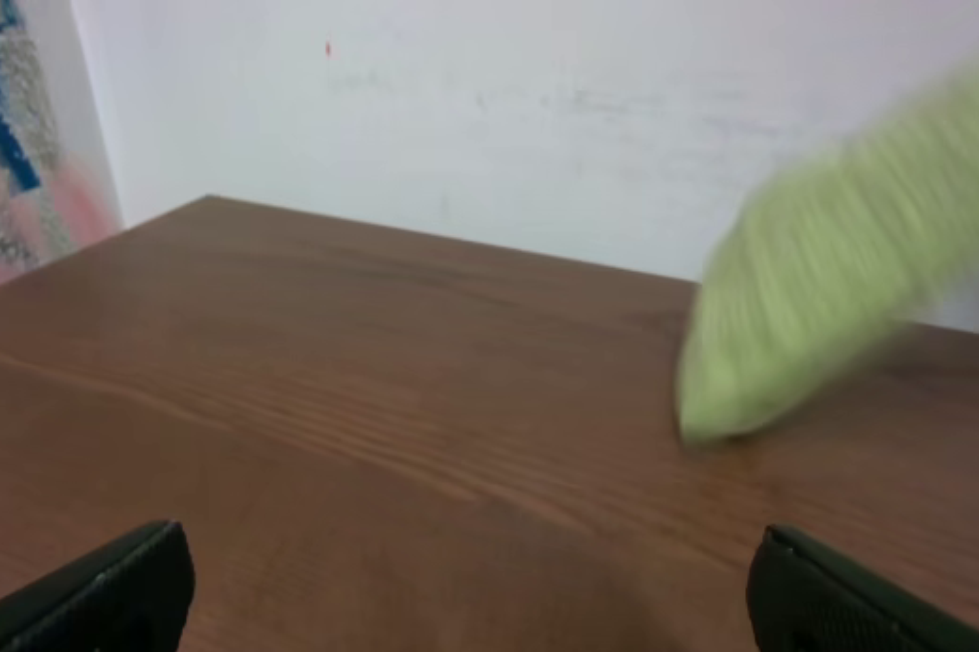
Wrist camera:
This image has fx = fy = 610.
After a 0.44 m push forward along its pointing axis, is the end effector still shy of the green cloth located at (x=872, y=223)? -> no
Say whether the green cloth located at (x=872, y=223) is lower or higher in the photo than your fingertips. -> higher
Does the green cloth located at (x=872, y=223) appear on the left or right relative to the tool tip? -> right
